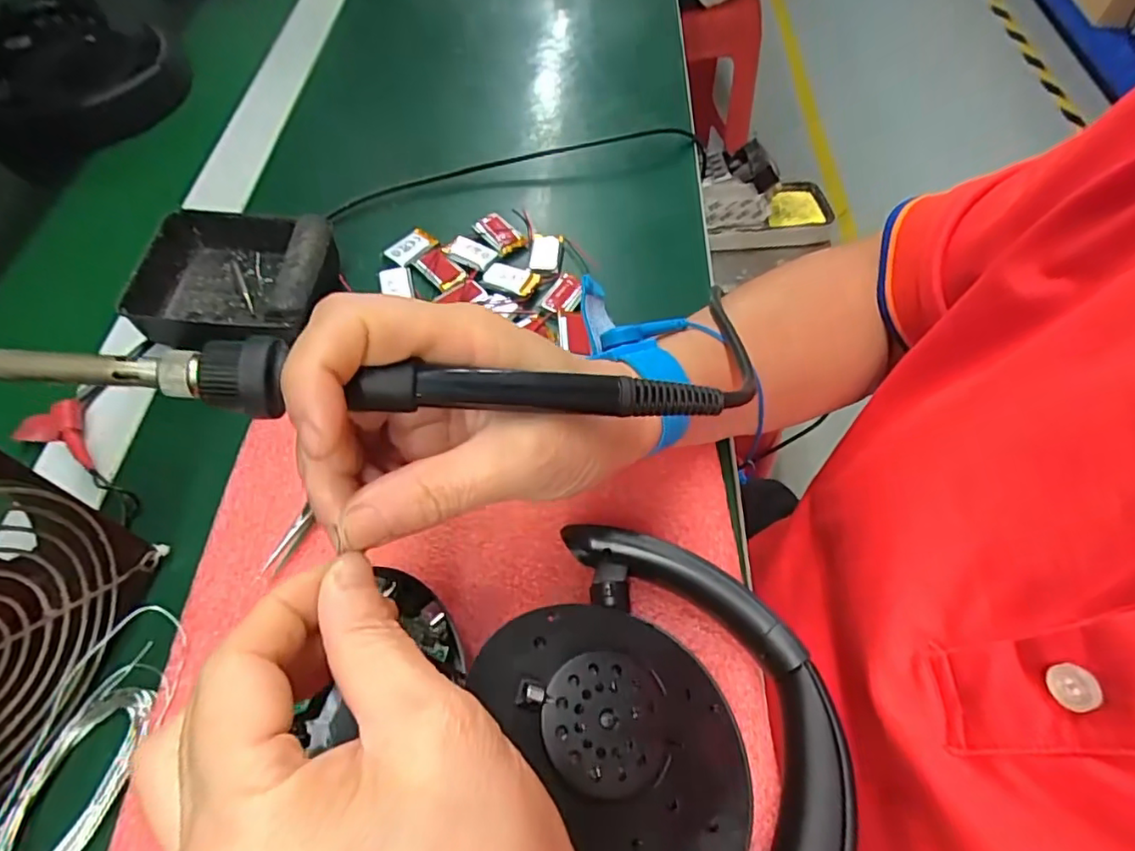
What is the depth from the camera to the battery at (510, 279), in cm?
35.0
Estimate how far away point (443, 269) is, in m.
0.352
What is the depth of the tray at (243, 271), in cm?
32.7
